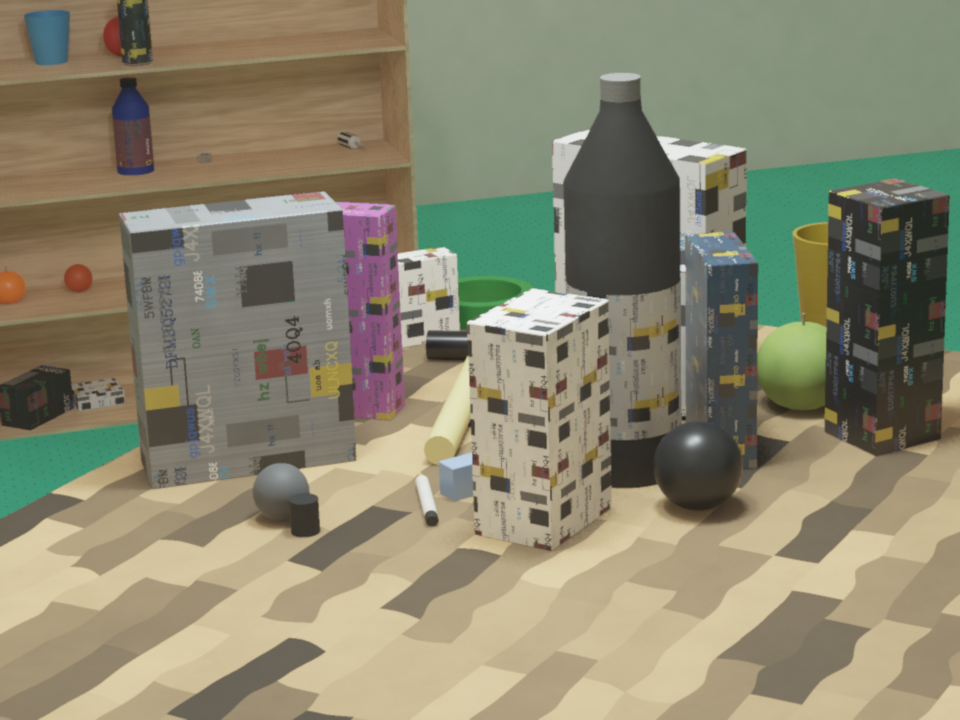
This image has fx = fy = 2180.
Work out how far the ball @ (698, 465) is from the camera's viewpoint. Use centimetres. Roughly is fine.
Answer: ~159 centimetres
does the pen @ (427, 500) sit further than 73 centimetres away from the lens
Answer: yep
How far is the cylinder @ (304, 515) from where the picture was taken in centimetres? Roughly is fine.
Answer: ~160 centimetres
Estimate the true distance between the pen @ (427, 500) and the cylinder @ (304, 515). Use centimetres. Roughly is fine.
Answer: ~10 centimetres
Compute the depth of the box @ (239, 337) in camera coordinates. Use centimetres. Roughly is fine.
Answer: ~169 centimetres
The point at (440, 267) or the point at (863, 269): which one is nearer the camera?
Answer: the point at (863, 269)
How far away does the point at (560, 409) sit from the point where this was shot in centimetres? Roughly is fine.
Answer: ~155 centimetres
